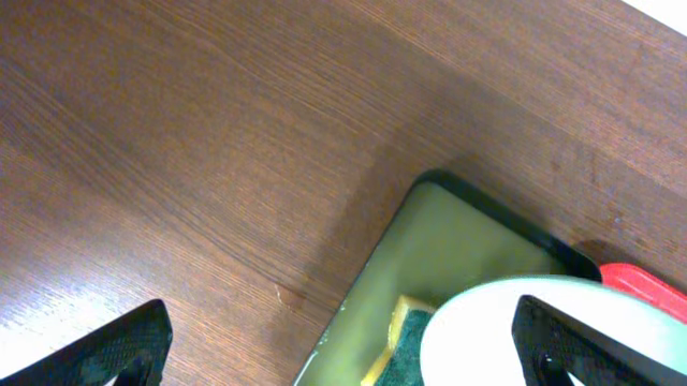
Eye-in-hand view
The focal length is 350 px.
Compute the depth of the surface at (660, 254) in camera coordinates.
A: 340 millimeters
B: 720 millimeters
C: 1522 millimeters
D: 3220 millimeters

A

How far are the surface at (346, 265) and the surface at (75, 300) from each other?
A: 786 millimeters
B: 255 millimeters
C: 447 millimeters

B

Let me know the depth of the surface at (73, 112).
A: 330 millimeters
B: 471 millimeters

A

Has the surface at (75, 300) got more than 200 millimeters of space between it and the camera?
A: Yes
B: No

A

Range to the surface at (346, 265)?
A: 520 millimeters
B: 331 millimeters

B

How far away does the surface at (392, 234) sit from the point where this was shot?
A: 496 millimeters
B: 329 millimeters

B

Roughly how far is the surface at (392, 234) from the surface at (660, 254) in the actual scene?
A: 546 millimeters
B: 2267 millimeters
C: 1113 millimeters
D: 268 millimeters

D

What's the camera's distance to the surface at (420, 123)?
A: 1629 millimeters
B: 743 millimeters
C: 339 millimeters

C

